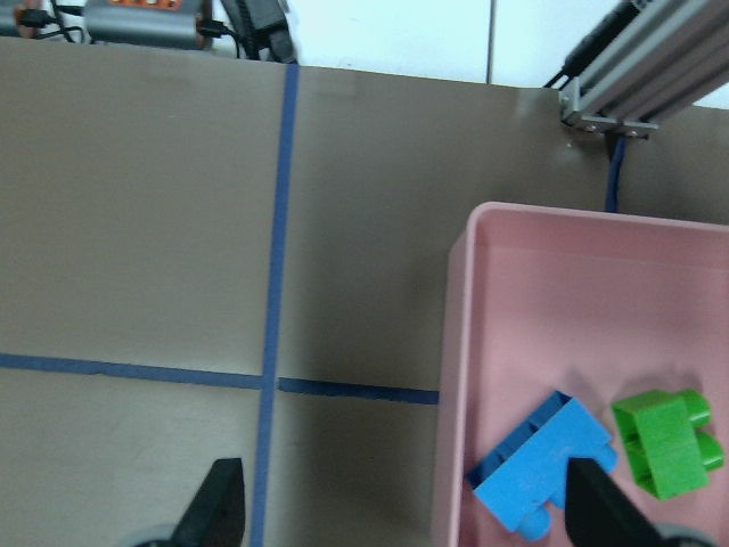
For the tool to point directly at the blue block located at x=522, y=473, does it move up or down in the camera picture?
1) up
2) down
2
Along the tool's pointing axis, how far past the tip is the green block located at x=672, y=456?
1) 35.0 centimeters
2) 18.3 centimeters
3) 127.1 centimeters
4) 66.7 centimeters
2
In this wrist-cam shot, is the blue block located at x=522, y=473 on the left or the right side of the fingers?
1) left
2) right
2
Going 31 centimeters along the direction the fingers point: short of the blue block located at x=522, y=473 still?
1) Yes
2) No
2
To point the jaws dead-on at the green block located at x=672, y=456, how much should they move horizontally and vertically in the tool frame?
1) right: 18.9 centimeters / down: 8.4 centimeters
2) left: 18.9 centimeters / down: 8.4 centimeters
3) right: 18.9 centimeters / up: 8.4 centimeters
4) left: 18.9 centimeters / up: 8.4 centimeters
1
